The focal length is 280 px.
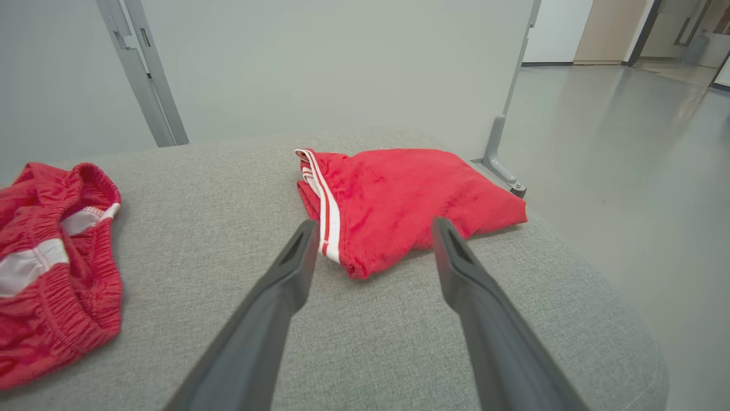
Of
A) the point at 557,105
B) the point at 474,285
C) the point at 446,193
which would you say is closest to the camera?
the point at 474,285

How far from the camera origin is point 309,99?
2.443 feet

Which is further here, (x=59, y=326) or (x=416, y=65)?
(x=416, y=65)

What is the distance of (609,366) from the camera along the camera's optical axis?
7.07 inches

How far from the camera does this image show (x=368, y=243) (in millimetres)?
227

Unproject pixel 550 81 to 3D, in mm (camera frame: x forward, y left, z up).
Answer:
(2773, -1881, 1236)

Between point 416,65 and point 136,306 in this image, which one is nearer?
point 136,306

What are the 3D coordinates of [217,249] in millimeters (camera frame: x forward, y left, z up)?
(241, 124, -38)

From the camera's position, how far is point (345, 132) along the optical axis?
0.479 metres

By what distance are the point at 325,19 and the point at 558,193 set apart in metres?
1.074

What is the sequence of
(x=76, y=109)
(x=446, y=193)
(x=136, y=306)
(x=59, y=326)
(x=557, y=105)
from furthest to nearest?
(x=557, y=105), (x=76, y=109), (x=446, y=193), (x=136, y=306), (x=59, y=326)

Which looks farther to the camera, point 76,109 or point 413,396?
point 76,109

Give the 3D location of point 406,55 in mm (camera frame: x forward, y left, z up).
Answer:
(747, -118, 399)

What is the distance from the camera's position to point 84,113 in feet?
2.021

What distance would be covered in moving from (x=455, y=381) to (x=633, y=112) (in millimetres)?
2884

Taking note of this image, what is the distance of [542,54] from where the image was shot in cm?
302.8

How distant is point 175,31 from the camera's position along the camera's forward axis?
1.921 ft

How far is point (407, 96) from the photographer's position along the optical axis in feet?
2.668

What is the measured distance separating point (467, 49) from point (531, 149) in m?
0.991

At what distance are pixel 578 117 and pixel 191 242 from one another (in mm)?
2500

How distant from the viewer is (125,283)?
211 millimetres

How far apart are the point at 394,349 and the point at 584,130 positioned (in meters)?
2.200

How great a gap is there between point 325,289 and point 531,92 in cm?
286.3
